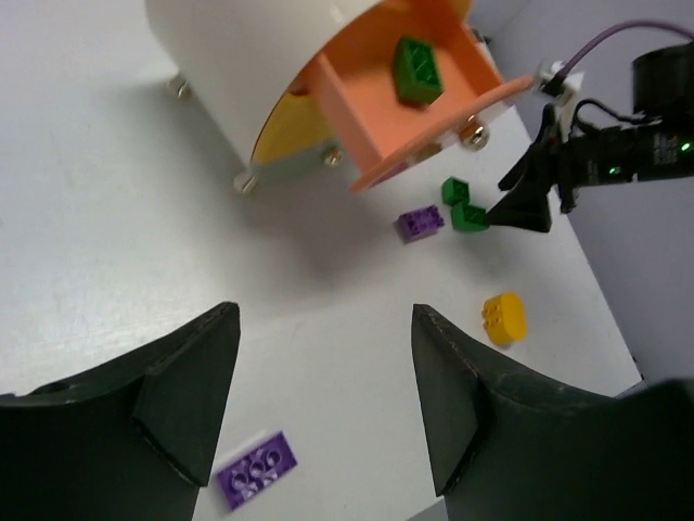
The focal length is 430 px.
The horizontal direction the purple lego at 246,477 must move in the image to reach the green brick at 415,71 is right.
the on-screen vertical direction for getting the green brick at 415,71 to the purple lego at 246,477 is down
